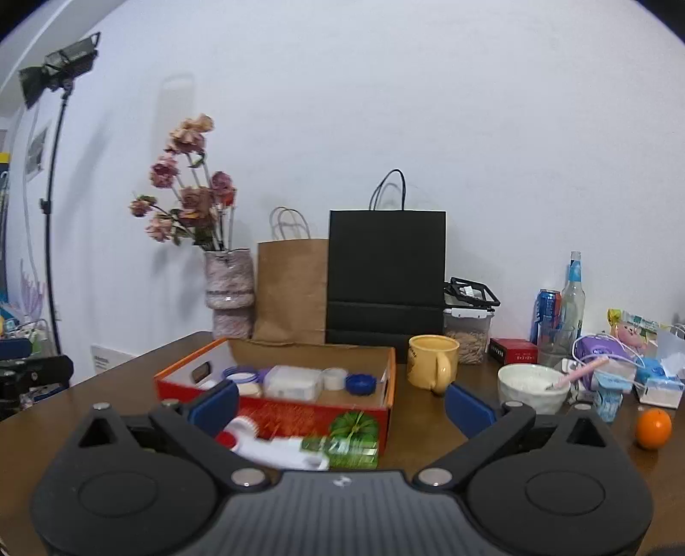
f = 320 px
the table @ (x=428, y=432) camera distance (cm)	41
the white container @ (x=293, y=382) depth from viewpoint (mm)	495
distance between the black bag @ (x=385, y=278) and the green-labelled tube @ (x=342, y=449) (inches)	16
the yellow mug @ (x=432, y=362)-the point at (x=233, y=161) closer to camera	yellow mug @ (x=432, y=362)
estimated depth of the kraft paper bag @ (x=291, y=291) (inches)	30
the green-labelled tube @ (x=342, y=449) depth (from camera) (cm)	33
